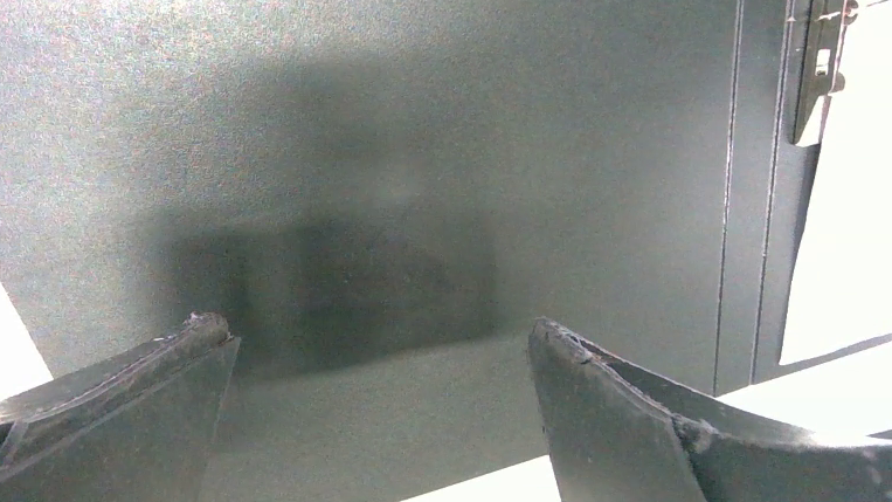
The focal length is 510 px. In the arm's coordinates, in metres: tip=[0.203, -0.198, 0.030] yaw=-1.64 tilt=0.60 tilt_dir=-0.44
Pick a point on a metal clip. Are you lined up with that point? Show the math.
Metal clip: pixel (835, 7)
Spot straight below the gripper: (365, 302)
Gap right in the image ~ 0.156 m
Gap up in the image ~ 0.092 m
Image right, in the arm's axes = (cos(yaw), sin(yaw)) = (cos(-1.64), sin(-1.64)) = (-0.069, -0.998)
Image up, in the arm's axes = (-sin(yaw), cos(yaw)) = (0.998, -0.069)
Move = gap right * image right + gap up * image up = 0.156 * (-0.069, -0.998) + 0.092 * (0.998, -0.069) = (0.081, -0.162) m
Target = tip + move = (0.203, -0.198) + (0.081, -0.162) = (0.284, -0.360) m
Distance to move = sqrt(0.081**2 + (-0.162)**2) = 0.181 m
Lined up (within 0.02 m)? 0.181 >= 0.02, so no
